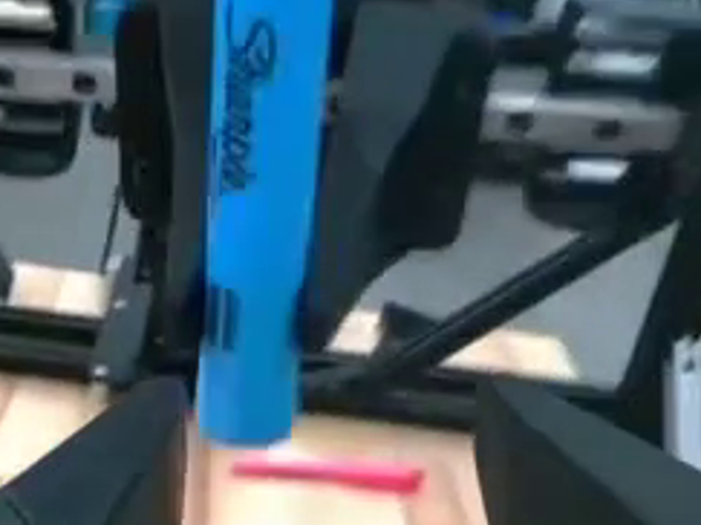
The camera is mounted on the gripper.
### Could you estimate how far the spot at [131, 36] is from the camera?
About 19.6 centimetres from the camera.

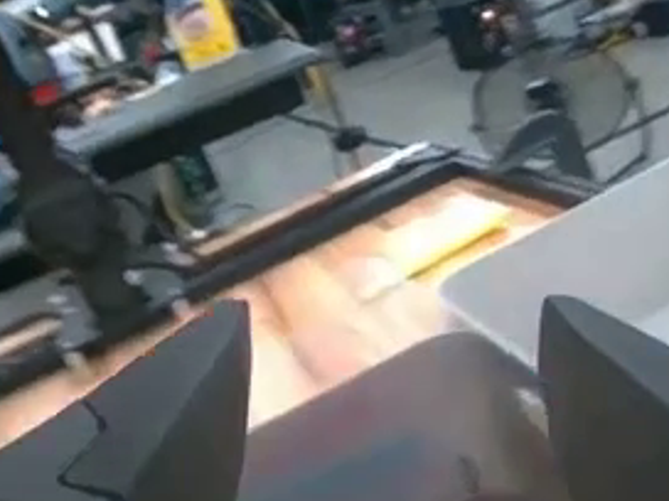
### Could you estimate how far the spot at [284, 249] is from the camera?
About 80.4 centimetres from the camera.

